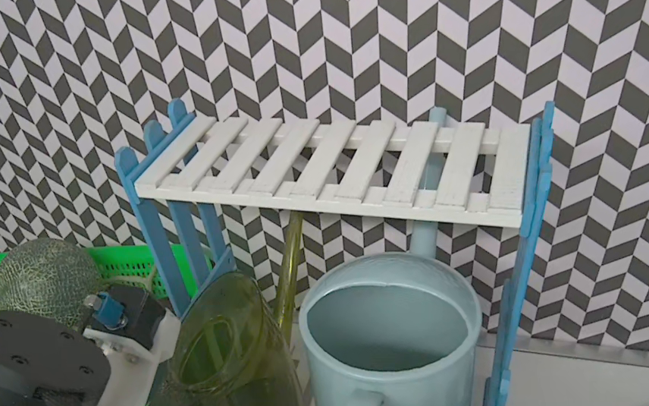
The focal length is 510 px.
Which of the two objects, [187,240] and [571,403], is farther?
[571,403]

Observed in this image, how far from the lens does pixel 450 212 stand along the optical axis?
0.308 metres

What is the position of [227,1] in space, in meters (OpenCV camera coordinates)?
(-0.087, -0.157, 0.473)

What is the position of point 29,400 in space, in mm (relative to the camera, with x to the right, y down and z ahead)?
(-115, 71, 178)

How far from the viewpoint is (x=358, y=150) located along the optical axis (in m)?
0.364

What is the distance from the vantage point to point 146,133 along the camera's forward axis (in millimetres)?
393

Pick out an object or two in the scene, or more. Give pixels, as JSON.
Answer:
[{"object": "translucent olive-green plastic watering can", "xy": [238, 396]}, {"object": "small two-tier shelf rack", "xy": [333, 165]}]

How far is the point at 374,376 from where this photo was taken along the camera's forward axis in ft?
0.927

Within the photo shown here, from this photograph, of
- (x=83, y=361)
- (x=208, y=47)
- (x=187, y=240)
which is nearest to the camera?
(x=83, y=361)

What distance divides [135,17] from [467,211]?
0.360 meters

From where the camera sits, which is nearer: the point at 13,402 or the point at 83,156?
the point at 13,402

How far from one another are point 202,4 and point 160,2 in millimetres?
41

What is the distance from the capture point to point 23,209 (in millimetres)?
666

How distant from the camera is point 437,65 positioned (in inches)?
18.16

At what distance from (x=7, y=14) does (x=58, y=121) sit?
106 mm

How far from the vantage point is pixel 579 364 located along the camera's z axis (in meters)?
0.568

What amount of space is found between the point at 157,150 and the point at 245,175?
0.078 metres

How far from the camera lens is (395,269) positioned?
33.9 centimetres
